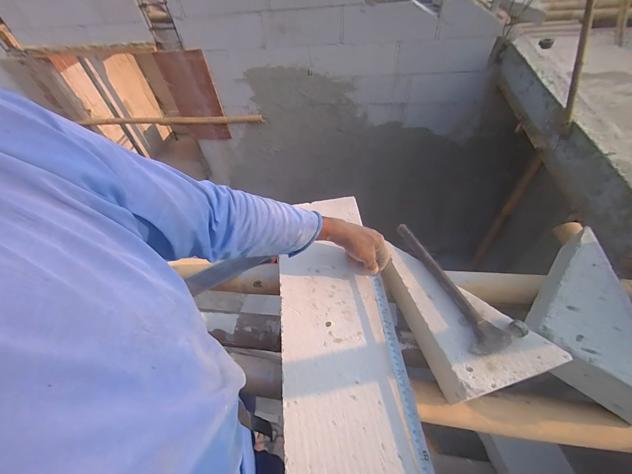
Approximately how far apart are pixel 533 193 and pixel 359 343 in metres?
1.855

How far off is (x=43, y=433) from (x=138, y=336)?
0.065 m

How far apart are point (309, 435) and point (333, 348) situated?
0.129 m

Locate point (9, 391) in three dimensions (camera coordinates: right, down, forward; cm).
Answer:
(-12.7, 6.4, 11.5)

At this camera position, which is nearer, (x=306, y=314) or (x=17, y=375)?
(x=17, y=375)

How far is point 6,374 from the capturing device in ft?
0.378

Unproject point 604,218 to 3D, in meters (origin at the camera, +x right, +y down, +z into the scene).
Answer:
(1.004, -0.064, 0.967)

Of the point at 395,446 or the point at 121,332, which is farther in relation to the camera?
the point at 395,446

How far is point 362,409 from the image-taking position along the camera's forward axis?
422 mm

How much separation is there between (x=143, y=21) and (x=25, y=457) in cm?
251.4

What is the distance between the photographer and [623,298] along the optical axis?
48.5 cm

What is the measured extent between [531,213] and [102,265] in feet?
7.270

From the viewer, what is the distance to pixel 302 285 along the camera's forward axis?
562mm

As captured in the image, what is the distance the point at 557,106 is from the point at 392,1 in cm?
103.7

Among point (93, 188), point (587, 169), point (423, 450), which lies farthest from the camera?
point (587, 169)

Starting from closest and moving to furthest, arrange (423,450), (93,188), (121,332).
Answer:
1. (121,332)
2. (93,188)
3. (423,450)

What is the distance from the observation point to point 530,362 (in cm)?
43.9

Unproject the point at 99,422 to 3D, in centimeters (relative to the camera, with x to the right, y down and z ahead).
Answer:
(-11.3, 9.7, 14.5)

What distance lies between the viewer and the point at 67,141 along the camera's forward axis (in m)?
0.196

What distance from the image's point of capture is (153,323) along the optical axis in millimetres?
200

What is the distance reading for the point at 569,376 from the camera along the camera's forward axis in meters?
0.484

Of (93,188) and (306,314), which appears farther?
(306,314)

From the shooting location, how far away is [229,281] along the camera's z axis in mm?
705
